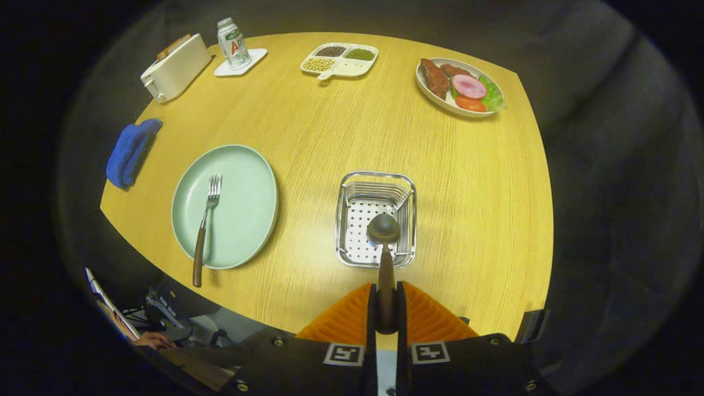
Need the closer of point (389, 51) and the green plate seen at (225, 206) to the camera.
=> the green plate seen at (225, 206)
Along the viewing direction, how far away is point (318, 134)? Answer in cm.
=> roughly 35.2 centimetres
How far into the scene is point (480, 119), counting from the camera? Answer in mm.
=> roughly 358 millimetres
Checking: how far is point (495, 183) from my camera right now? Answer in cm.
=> roughly 31.1 centimetres
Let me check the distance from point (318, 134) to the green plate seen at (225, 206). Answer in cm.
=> roughly 20.0 centimetres
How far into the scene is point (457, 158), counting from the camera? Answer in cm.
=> roughly 32.9 centimetres
